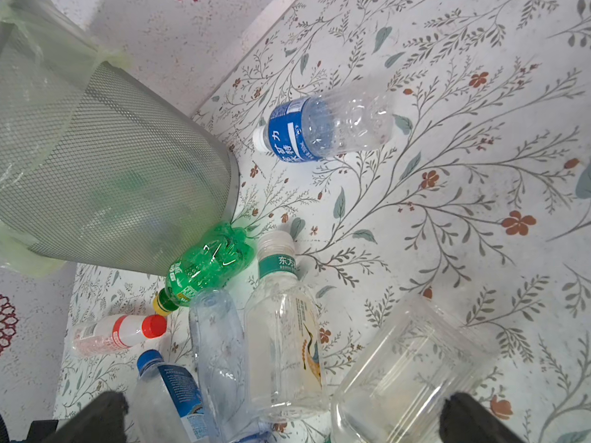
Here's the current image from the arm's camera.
Is the red cap to the gripper's left or to its right? Reply in plain English. The answer is left.
Is the gap between the fingertips and the green bottle smaller than 0.2 m? no
Find the depth of the red cap. Reply in plain English. It's 0.486 m away.
